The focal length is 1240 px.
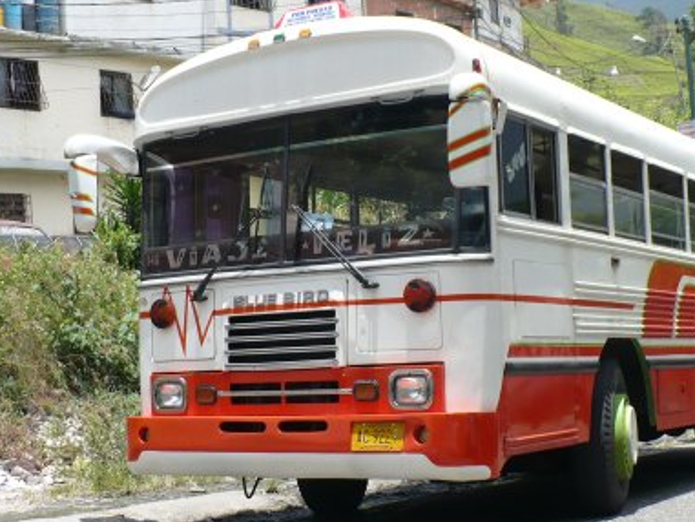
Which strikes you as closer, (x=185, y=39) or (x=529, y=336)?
(x=529, y=336)

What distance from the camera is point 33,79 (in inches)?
1252

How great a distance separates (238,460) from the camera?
764 centimetres

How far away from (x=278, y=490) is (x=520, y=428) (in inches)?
136

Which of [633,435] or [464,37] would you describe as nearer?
[464,37]

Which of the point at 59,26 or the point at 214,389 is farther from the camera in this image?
the point at 59,26

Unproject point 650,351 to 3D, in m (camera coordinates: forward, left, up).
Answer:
(9.50, -2.34, -0.70)

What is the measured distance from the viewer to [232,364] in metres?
7.83

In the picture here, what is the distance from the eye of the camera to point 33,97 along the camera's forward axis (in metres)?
31.8

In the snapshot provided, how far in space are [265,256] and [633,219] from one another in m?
3.22

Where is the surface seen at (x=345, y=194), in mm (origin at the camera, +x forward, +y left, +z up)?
(7673, 10, 410)

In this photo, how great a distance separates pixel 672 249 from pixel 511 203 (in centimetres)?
312

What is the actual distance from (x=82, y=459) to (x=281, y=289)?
3972 millimetres

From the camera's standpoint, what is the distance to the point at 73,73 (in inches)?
1276

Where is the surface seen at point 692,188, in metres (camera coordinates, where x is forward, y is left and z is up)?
(10.83, -3.04, 0.64)

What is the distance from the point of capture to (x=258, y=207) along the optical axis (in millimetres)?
7912

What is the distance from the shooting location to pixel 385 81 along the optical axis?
24.9ft

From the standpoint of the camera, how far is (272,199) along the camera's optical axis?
7.85 metres

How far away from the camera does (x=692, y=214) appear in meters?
10.8

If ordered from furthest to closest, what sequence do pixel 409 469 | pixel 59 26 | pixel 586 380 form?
pixel 59 26
pixel 586 380
pixel 409 469

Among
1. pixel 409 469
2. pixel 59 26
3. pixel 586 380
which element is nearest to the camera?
pixel 409 469

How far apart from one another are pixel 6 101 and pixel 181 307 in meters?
24.7

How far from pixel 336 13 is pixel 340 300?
6.49 feet
